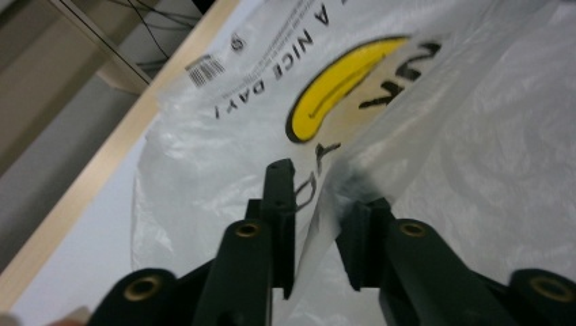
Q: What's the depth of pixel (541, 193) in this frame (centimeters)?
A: 16.7 cm.
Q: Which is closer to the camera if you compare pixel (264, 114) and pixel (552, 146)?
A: Pixel (552, 146).
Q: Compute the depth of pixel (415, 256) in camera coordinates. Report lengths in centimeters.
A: 6.3 cm.
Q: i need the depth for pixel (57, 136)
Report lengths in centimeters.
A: 192.8 cm.
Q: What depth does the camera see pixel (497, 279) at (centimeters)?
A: 15.6 cm.
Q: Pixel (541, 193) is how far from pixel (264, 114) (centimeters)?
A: 20.8 cm.
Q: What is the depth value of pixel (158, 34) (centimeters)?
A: 171.1 cm.
